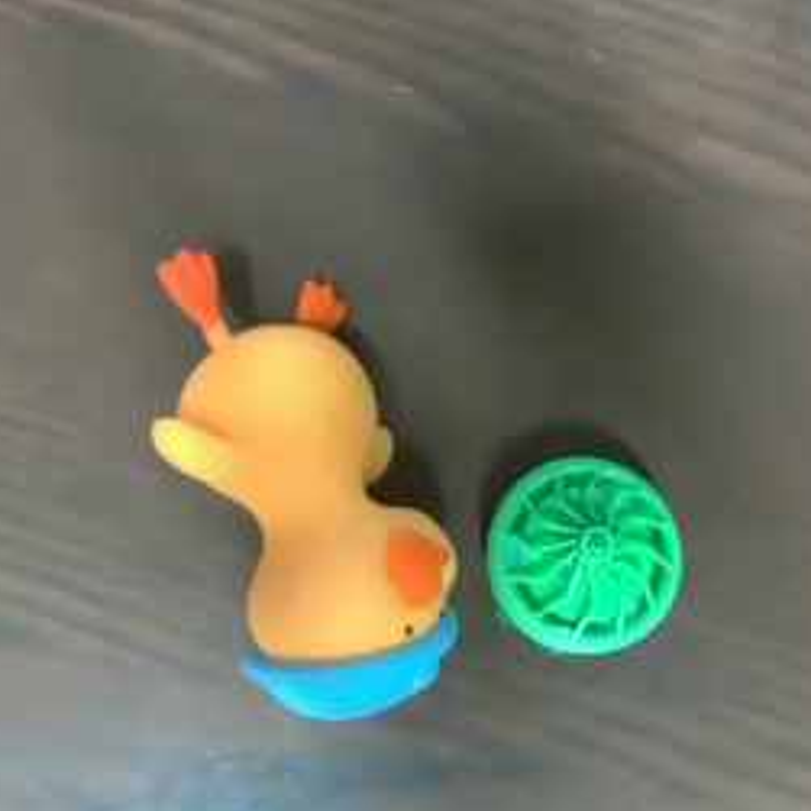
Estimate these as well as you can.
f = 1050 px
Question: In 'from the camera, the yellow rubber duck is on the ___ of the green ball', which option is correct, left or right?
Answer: left

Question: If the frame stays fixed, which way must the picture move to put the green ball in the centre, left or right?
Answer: left

